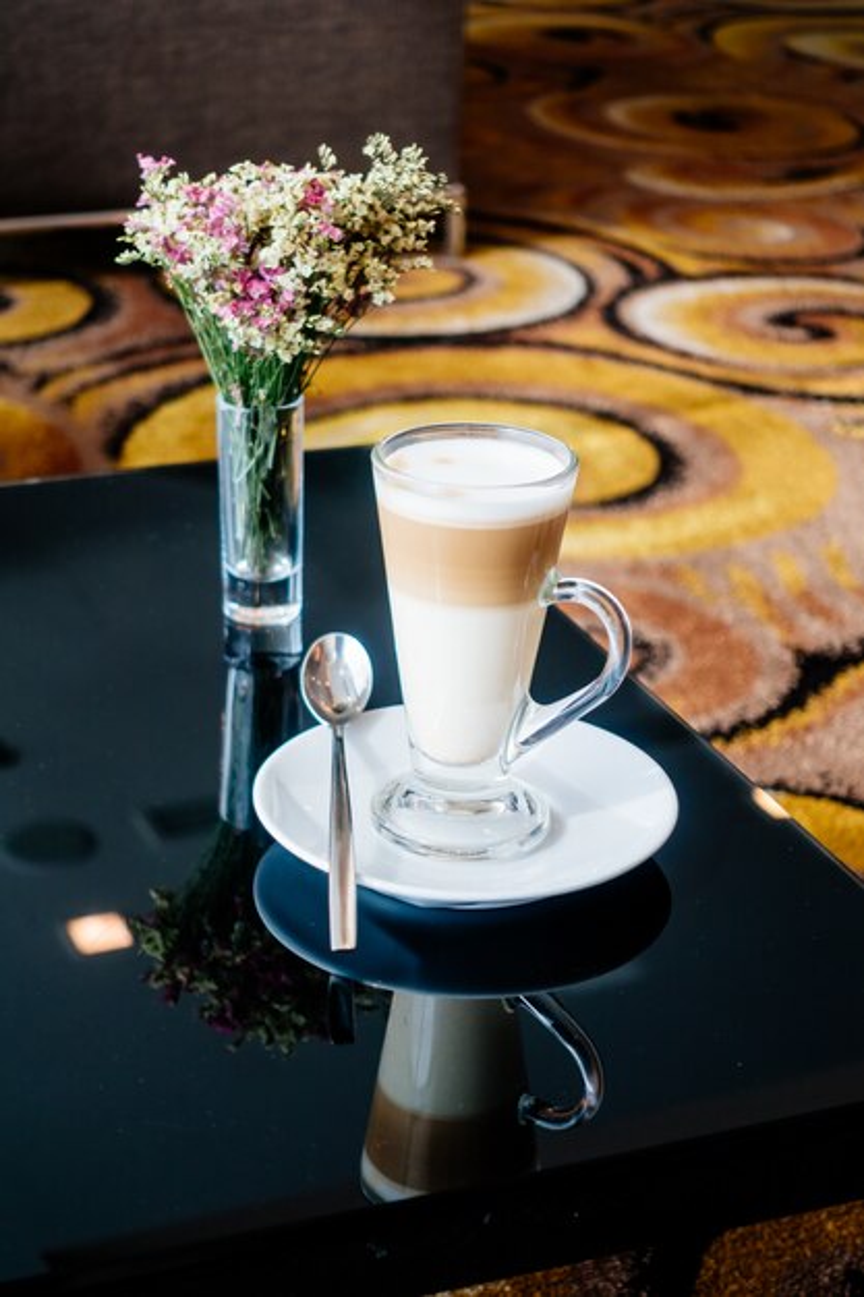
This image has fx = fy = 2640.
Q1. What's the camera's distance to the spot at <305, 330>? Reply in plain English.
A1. The spot at <305, 330> sits about 106.1 centimeters away.

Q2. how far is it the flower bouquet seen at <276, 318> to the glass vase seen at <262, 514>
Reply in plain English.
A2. Around 11.7 centimeters.

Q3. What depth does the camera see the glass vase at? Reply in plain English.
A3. It's 111.0 centimeters away.

